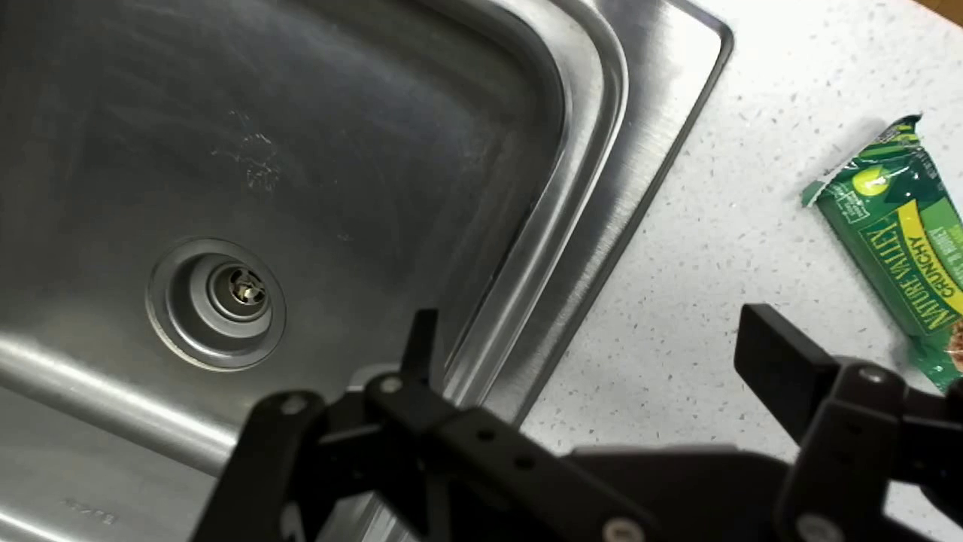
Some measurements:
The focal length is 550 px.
How far should the jaws open to grab the drain at (215, 299)? The width across the drain at (215, 299) works out to 11.4 centimetres.
The drain at (215, 299) and the green packet: which of them is farther from the lens? From the camera's viewpoint, the farther of the drain at (215, 299) and the green packet is the drain.
